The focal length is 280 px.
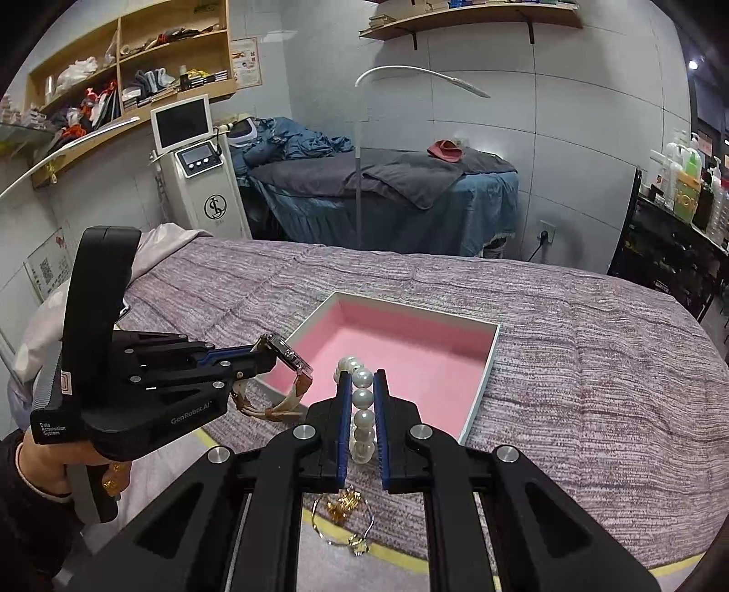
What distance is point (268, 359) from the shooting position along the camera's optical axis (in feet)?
0.63

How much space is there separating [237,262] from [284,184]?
101.2cm

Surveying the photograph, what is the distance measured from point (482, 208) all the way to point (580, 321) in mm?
645

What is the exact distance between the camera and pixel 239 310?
1.324 feet

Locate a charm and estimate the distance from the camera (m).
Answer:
(346, 502), 0.180 m

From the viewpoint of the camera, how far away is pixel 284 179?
53.74 inches

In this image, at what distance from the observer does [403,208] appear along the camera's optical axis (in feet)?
2.69

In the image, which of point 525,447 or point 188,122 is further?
point 188,122

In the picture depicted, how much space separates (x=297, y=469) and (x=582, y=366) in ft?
0.97

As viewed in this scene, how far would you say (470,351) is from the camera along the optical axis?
27.7 centimetres

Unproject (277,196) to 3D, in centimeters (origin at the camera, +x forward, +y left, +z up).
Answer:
(143.1, 48.8, 61.5)

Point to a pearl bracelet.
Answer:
(363, 410)

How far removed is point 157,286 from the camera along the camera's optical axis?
500 millimetres

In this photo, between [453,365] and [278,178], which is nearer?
[453,365]

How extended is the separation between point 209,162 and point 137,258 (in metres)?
0.81

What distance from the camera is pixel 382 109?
4.717 ft

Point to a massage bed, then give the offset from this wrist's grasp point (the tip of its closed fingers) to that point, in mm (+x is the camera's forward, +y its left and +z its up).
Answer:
(387, 191), offset (678, -71, 389)

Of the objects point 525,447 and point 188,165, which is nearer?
point 525,447

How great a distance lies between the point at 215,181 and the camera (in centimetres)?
120.2

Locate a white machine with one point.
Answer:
(201, 173)

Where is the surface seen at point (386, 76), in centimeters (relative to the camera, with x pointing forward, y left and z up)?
(126.7, -13.5, 140.0)
